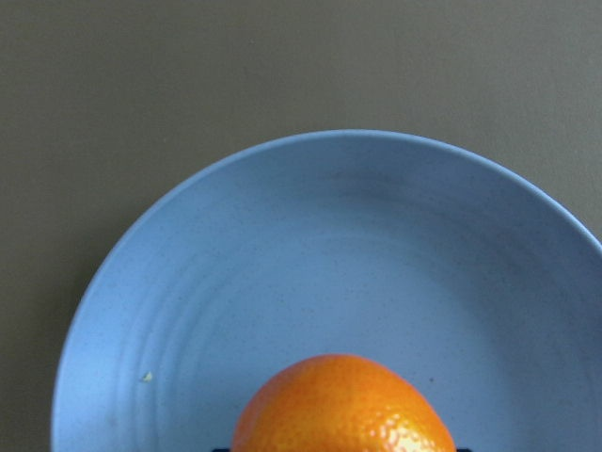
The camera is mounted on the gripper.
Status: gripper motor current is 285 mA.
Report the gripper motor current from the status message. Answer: The gripper motor current is 285 mA.
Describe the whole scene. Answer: A round blue dish sits on a plain grayish-brown surface. A shiny, rounded orange object is at the bottom edge of the view, in front of or on the dish.
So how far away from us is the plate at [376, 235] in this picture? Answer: 18 centimeters
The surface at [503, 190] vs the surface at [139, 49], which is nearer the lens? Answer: the surface at [503, 190]
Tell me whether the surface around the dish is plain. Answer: Yes, the surface around the dish is plain.
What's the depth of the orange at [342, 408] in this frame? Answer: 12 centimeters
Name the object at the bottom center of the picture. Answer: A shiny, rounded orange object
